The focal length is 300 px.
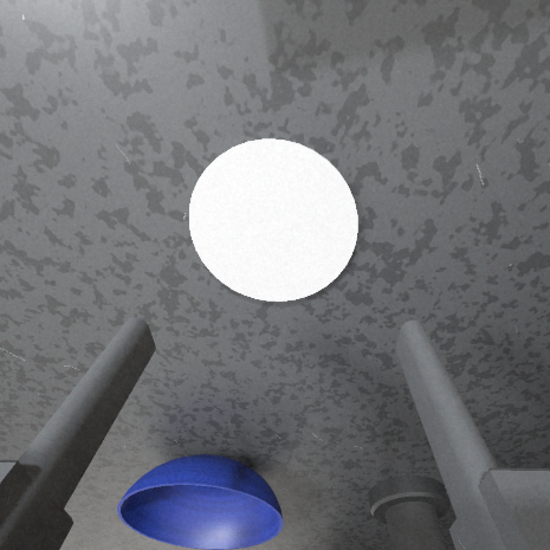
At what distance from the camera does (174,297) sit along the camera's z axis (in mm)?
211

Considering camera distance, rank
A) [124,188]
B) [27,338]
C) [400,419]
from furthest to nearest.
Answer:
1. [400,419]
2. [27,338]
3. [124,188]

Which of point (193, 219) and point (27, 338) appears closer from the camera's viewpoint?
point (193, 219)

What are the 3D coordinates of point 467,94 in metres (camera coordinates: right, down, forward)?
(0.089, -0.083, 0.139)

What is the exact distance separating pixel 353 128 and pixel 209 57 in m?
0.071

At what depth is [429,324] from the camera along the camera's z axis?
8.15 inches

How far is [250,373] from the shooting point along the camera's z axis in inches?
9.65

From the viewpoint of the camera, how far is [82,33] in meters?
0.143

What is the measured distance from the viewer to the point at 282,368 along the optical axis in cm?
24.0

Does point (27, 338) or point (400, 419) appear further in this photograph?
point (400, 419)

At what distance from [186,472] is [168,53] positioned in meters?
0.297

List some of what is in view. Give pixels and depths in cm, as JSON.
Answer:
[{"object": "bowl", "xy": [202, 505], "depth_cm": 35.1}, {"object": "coaster", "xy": [273, 220], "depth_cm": 17.3}]

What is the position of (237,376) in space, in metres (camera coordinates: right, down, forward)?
(-0.031, 0.085, 0.248)

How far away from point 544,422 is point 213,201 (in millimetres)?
345

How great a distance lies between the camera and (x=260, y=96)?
5.82 inches

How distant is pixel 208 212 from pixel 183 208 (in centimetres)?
1.6

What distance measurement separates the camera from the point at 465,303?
19.6 centimetres

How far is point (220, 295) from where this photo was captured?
0.207 meters
